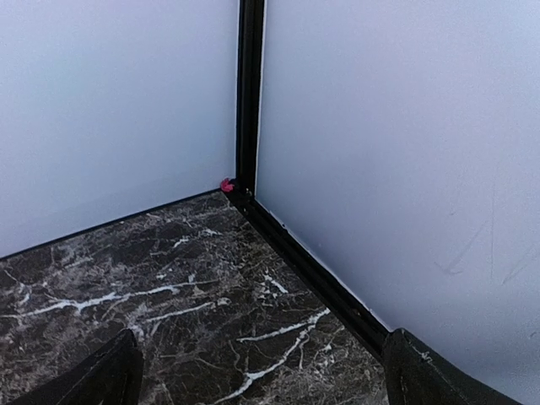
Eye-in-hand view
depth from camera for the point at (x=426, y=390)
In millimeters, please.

about 64 mm

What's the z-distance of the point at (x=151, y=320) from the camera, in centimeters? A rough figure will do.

about 31 cm

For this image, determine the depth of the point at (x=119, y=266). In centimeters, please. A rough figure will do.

about 37 cm

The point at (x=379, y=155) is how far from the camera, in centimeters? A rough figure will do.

about 31 cm

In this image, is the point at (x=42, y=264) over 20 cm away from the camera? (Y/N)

Y

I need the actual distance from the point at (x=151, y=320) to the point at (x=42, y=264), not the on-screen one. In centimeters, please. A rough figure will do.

about 21 cm

